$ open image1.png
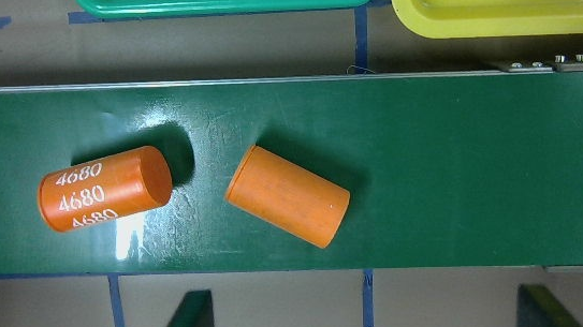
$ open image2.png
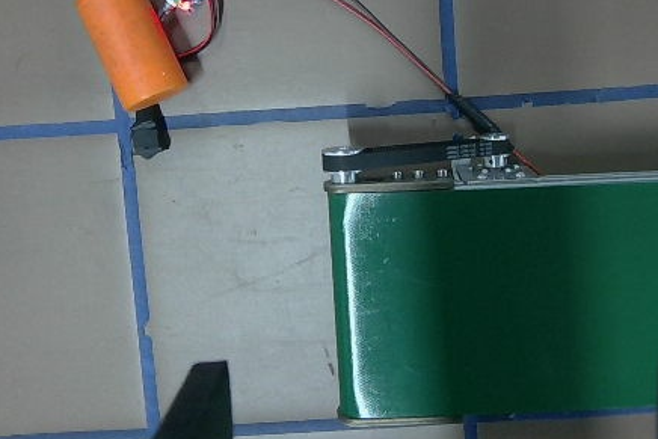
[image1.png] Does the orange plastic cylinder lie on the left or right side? left
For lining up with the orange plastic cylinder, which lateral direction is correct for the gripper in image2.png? left
